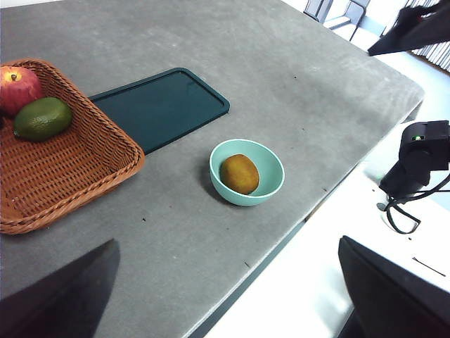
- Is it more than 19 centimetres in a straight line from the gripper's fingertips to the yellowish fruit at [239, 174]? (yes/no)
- yes
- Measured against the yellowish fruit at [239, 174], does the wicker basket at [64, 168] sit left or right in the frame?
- left
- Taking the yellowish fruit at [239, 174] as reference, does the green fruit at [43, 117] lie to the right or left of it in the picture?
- left
